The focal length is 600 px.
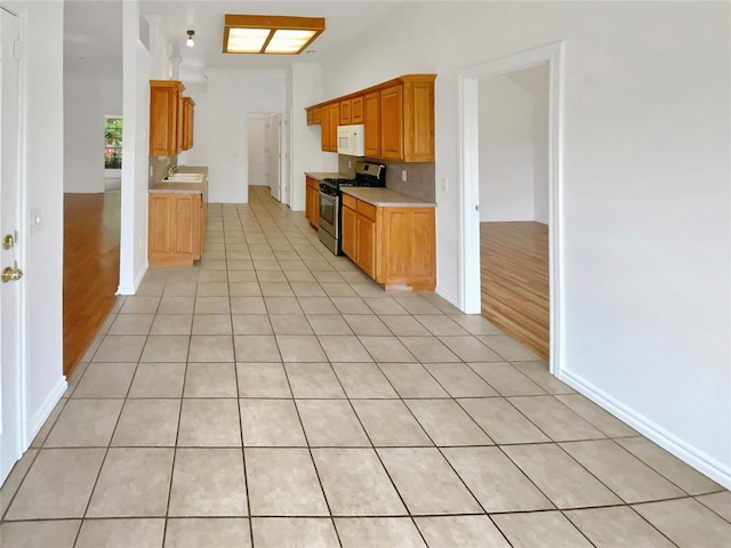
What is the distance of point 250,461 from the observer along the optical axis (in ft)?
8.39

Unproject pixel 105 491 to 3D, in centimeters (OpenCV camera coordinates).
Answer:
(-99, 83, 229)

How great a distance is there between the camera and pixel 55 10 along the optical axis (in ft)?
9.59

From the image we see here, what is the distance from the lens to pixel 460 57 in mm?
4918

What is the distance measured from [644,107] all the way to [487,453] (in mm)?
1745

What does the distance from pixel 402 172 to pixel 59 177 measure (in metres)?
4.12

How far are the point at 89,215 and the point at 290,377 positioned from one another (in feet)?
27.6

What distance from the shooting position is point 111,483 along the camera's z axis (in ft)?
7.70

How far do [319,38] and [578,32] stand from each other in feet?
19.4

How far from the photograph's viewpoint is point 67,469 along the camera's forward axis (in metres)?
2.44

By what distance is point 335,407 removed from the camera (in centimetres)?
316

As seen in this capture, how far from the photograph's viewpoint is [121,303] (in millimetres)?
5172

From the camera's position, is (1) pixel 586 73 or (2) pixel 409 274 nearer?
(1) pixel 586 73

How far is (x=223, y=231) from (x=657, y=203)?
7.58 meters

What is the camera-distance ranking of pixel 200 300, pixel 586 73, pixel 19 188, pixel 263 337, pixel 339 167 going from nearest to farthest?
pixel 19 188 < pixel 586 73 < pixel 263 337 < pixel 200 300 < pixel 339 167

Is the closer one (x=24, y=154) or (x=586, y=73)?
(x=24, y=154)

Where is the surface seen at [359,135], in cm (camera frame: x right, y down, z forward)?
(-7, -165, 715)

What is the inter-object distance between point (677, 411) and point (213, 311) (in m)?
3.54

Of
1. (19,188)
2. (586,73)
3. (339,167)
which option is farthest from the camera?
(339,167)

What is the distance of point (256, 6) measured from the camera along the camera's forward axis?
640 centimetres

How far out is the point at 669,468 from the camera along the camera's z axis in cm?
259

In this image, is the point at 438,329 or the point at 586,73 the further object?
the point at 438,329

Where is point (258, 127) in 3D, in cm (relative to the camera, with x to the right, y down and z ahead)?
(-335, -461, 1889)
